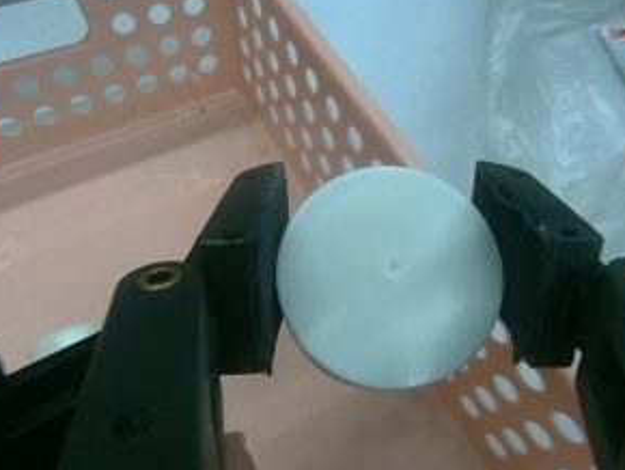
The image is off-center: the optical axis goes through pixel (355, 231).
Suppose the camera sits at the origin with axes x forward, y left, z up. Where, in cm, is the plain white round lid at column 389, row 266?
[7.7, -0.5, -0.6]
